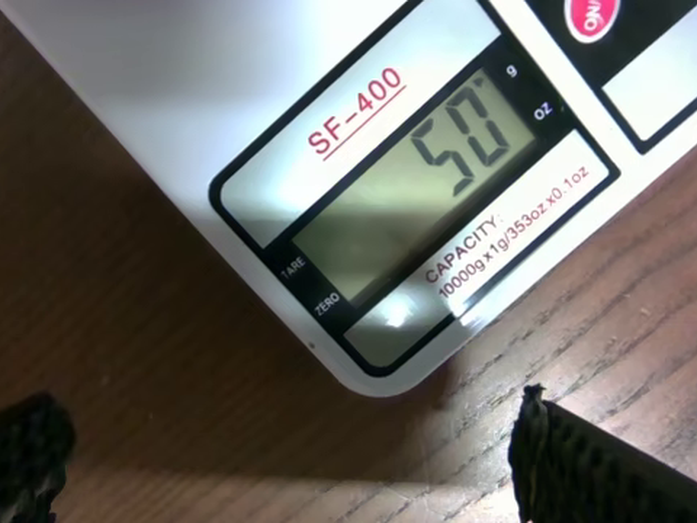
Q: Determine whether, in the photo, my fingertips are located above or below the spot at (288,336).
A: below
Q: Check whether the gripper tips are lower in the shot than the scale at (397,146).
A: yes
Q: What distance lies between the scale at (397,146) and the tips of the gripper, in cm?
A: 6.1
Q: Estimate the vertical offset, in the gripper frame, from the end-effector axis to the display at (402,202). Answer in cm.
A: up by 4.0
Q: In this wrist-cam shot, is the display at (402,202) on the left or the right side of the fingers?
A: right
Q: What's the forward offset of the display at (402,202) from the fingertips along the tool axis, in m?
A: 0.023
